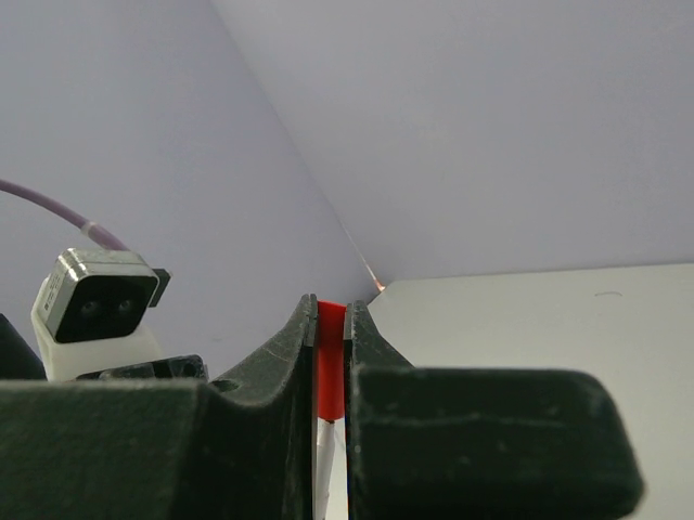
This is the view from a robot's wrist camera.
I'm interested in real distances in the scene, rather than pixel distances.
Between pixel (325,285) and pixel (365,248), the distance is 13 centimetres.
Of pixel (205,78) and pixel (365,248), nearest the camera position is pixel (205,78).
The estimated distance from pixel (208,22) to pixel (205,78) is 12 centimetres.
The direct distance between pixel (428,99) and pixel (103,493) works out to 71 centimetres.
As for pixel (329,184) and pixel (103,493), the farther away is pixel (329,184).
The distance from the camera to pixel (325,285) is 97 centimetres.
